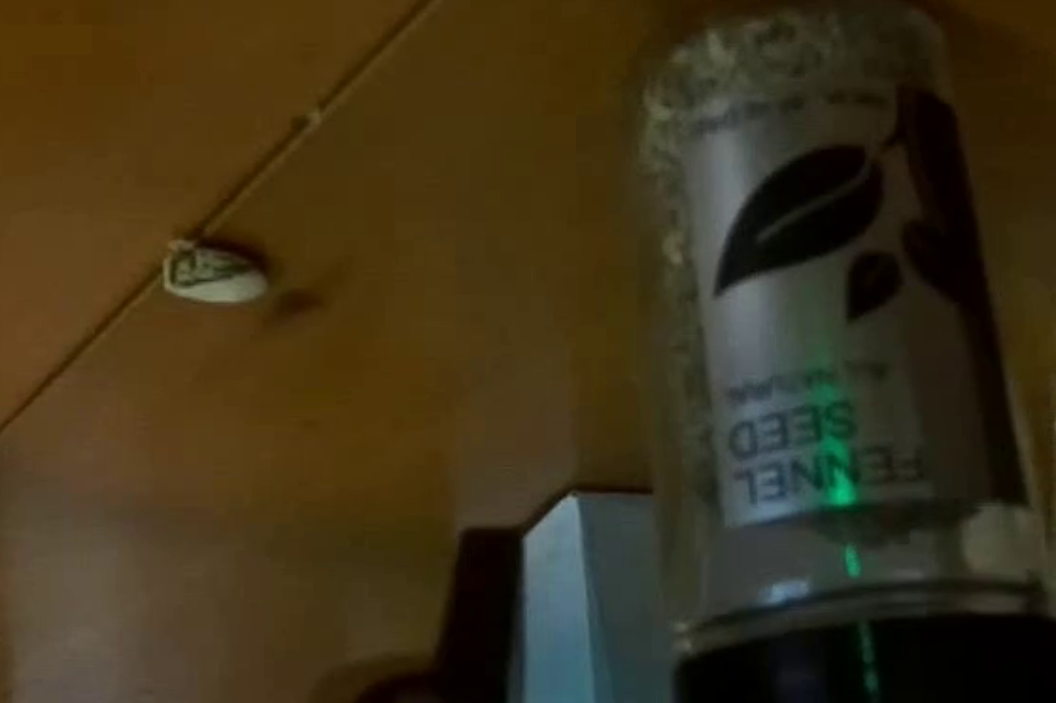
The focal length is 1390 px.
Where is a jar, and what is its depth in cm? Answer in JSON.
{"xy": [849, 556], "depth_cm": 14.3}
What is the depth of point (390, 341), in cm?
25.2
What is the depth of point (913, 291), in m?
0.15
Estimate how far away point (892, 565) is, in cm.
14.2
